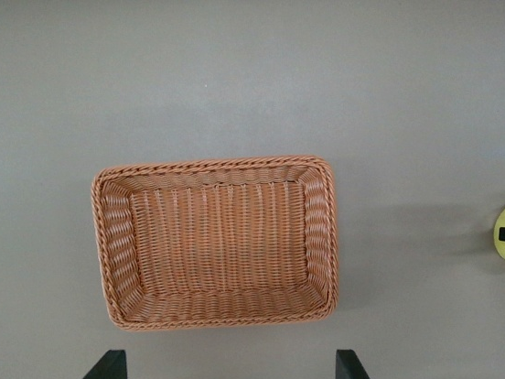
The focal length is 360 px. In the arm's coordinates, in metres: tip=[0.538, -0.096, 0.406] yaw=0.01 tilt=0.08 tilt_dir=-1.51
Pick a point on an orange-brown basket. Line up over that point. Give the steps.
Orange-brown basket: at (216, 165)
Spot straight below the gripper: (246, 219)
Offset right in the image: about -0.039 m
Offset up in the image: about 0.086 m
Image right, in the arm's axes = (cos(yaw), sin(yaw)) = (cos(0.01), sin(0.01)) = (1.000, 0.010)
Image up, in the arm's axes = (-sin(yaw), cos(yaw)) = (-0.010, 1.000)
Move = offset right * image right + offset up * image up = -0.039 * (1.000, 0.010) + 0.086 * (-0.010, 1.000) = (-0.040, 0.086) m
New position = tip + move = (0.538, -0.096) + (-0.040, 0.086) = (0.498, -0.010) m
Length of the move = sqrt((-0.040)^2 + 0.086^2) = 0.095 m
Lined up before the move (within 0.02 m)? 0.095 >= 0.02, so no
